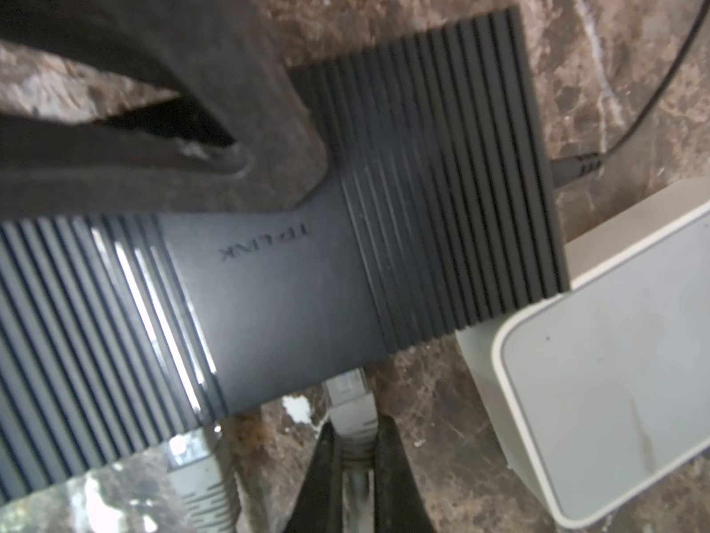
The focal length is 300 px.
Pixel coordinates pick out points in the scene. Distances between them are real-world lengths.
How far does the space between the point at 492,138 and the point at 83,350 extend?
9.9 cm

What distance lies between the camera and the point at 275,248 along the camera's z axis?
66mm

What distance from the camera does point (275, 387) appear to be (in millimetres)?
69

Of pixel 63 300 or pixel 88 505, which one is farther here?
pixel 88 505

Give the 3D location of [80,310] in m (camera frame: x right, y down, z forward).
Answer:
(-0.056, 0.008, 0.062)

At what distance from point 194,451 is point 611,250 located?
12.6cm

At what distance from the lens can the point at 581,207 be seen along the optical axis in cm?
10.3

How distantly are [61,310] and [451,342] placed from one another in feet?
0.338

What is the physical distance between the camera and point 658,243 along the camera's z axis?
8.4cm

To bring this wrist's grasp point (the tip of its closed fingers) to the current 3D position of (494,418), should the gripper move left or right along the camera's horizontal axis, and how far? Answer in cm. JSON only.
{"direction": "right", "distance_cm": 4.7}

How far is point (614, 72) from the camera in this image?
0.100 metres

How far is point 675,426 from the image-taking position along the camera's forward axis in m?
0.091

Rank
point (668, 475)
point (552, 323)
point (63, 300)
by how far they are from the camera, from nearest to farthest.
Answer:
point (63, 300) → point (552, 323) → point (668, 475)

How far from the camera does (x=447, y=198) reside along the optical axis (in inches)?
2.69

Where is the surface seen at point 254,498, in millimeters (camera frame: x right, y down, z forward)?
(-33, 71, 99)

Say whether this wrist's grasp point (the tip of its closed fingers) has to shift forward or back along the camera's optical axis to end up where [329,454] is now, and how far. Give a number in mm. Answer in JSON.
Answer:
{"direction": "back", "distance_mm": 18}

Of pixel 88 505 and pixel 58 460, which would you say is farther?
pixel 88 505

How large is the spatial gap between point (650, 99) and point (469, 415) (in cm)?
12.3

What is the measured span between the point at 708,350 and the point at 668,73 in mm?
88

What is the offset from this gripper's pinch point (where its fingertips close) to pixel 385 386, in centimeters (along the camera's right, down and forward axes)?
(1.0, -1.2, 0.6)

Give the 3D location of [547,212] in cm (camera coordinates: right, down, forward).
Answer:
(4.7, -1.2, 7.2)

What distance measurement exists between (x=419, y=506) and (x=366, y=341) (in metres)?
0.033

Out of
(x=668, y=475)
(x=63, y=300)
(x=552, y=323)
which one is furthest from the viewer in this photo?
(x=668, y=475)

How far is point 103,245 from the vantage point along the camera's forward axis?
2.42 inches

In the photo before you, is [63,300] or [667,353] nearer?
[63,300]

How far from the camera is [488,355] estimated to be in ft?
0.267

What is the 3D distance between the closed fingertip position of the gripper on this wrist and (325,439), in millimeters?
16
